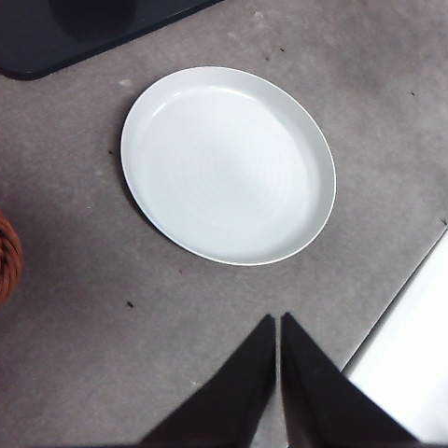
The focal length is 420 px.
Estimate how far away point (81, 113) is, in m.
0.341
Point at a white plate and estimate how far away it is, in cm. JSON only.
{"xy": [229, 163], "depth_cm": 37.3}
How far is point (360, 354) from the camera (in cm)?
36.0
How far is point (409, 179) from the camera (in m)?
0.454
